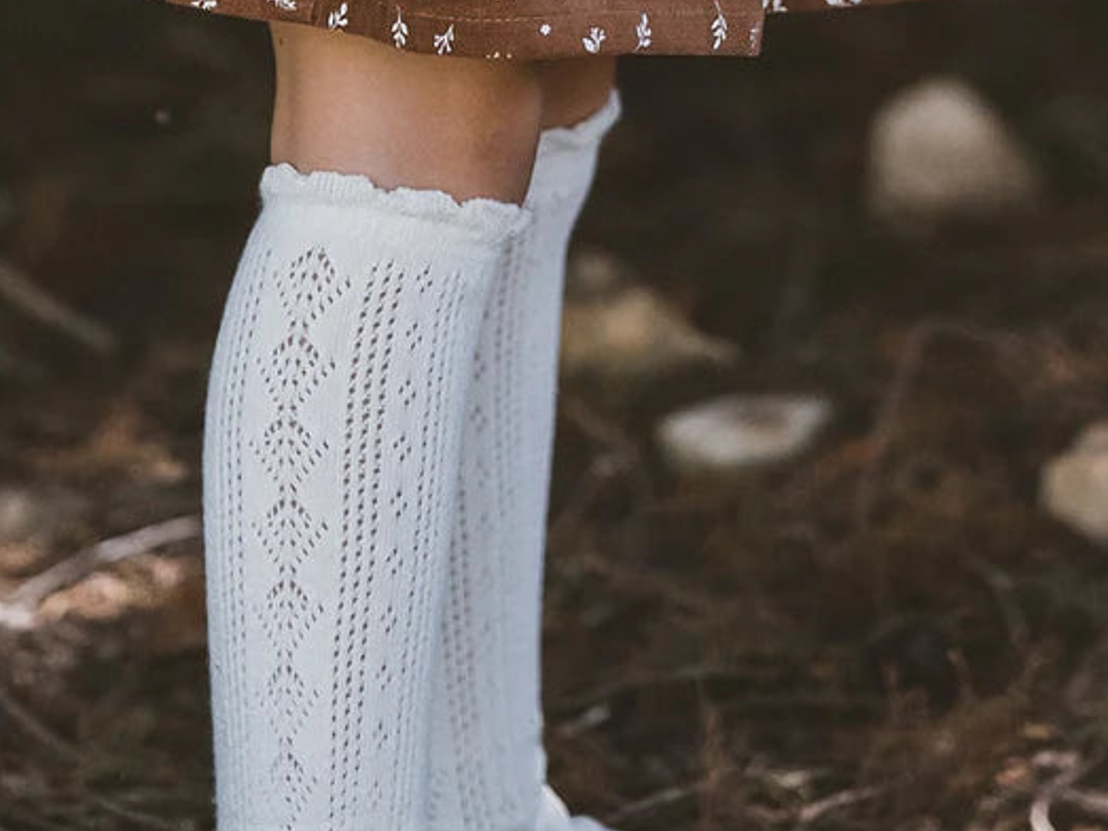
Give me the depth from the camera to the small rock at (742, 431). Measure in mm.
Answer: 1580 mm
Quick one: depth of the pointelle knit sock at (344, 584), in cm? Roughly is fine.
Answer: 93 cm
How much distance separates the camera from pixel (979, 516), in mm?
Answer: 1444 mm
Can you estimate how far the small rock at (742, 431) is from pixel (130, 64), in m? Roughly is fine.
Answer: 0.63 m
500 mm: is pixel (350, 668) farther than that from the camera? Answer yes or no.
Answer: Yes
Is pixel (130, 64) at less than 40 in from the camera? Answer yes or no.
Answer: No
